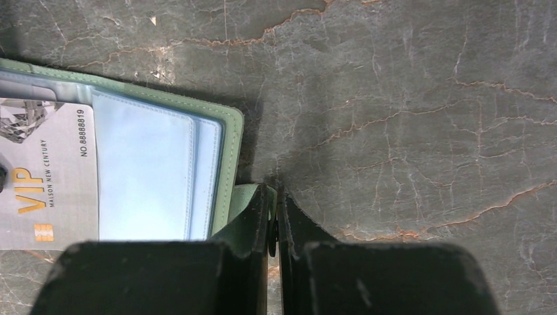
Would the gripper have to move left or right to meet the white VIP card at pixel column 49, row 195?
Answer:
left
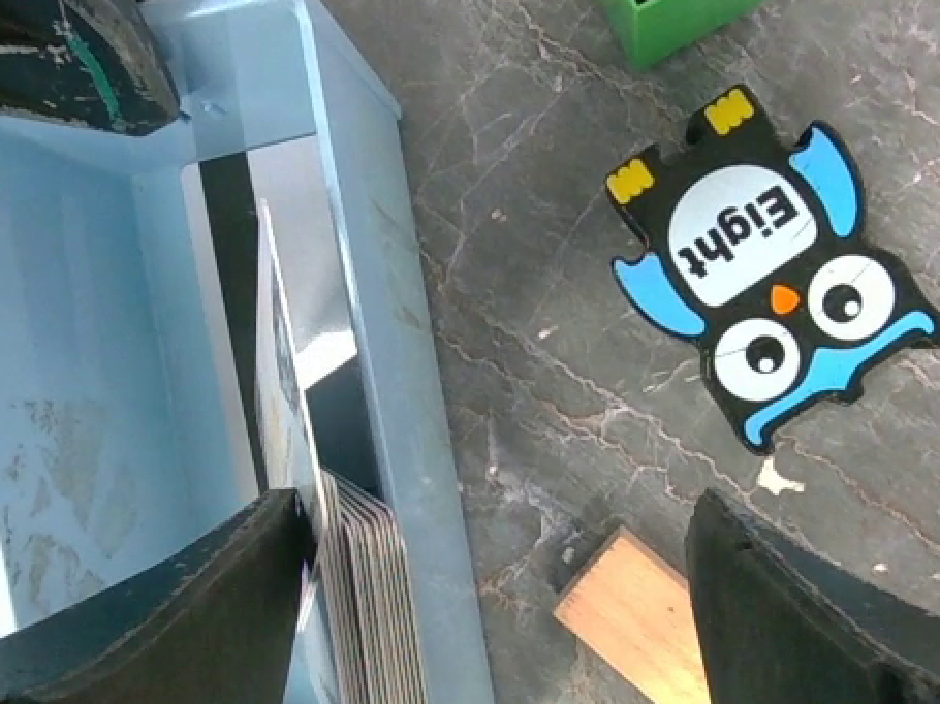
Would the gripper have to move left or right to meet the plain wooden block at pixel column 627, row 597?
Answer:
right
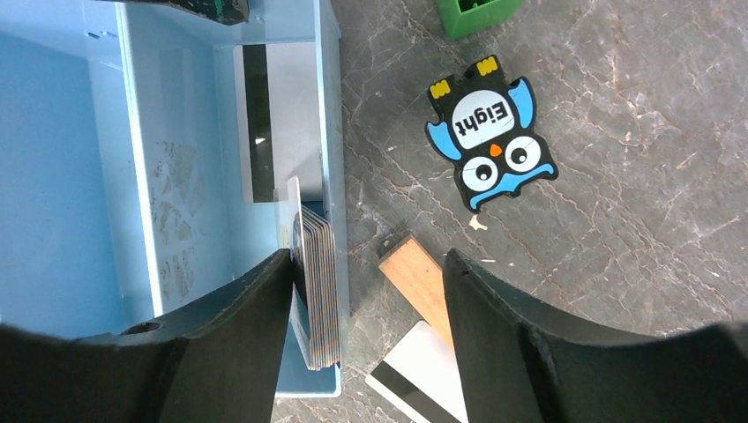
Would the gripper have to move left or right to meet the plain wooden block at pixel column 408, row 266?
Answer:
right
